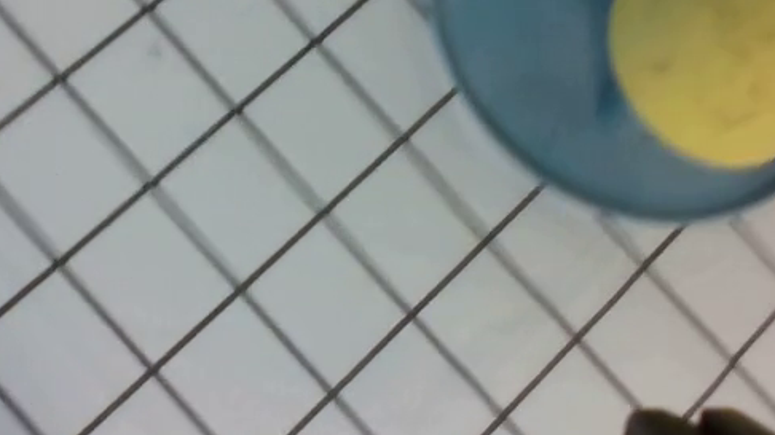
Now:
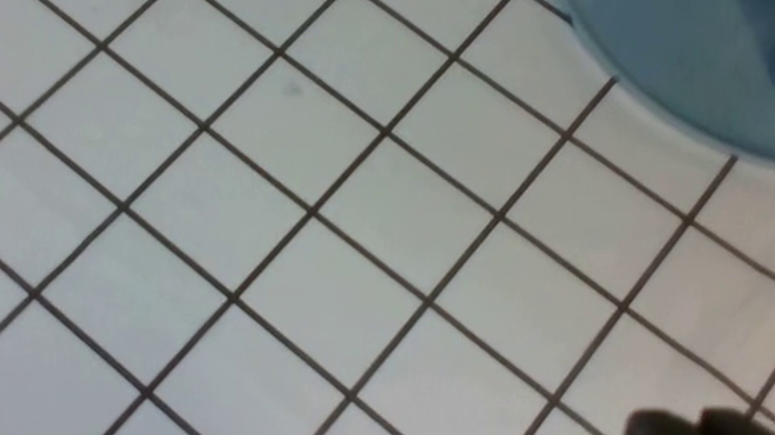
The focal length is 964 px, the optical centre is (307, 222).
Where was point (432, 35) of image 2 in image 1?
[300, 15]
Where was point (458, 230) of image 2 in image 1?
[281, 222]
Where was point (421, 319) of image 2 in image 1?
[231, 305]
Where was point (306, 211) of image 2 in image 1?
[144, 183]
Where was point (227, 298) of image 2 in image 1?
[52, 263]
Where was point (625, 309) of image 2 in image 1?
[413, 318]
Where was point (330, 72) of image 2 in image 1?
[192, 40]
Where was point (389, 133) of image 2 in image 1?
[240, 112]
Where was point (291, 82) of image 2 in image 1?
[153, 43]
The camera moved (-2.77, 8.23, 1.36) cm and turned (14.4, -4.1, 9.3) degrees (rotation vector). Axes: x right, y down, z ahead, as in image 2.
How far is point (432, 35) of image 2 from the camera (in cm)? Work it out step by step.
Same point in image 1: (300, 15)
Lens distortion: small
Without the rotation = (300, 15) rotated by (-14.4, 4.1, -9.3) degrees = (355, 258)
Parallax in y = 258 - 35 = 223 px
Pixels from centre = 258 - 222 = 36 px
Depth = (focal length · move down - pixels from centre · move ahead) / parallax = (964 · 8.23 - 36 · 1.36) / 223 = (7933.72 - 48.96) / 223 = 7884.76 / 223 = 35.4 cm
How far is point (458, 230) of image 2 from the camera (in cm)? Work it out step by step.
Same point in image 1: (281, 222)
Lens distortion: small
Without the rotation = (281, 222) rotated by (-14.4, 4.1, -9.3) degrees = (371, 467)
Parallax in y = 467 - 230 = 237 px
Pixels from centre = 467 - 222 = 245 px
Depth = (focal length · move down - pixels from centre · move ahead) / parallax = (964 · 8.23 - 245 · 1.36) / 237 = (7933.72 - 333.2) / 237 = 7600.52 / 237 = 32.1 cm
